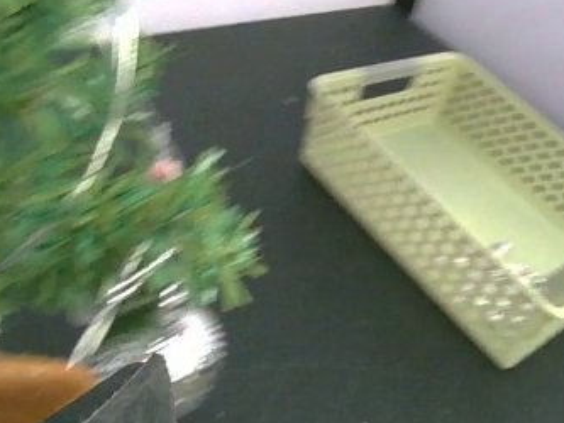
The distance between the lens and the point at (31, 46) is 0.157m.
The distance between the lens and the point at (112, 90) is 0.218m.
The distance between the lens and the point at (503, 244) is 0.599m.
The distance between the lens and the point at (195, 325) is 0.253m.
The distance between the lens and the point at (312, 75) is 0.745m.
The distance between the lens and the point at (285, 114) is 0.678m.
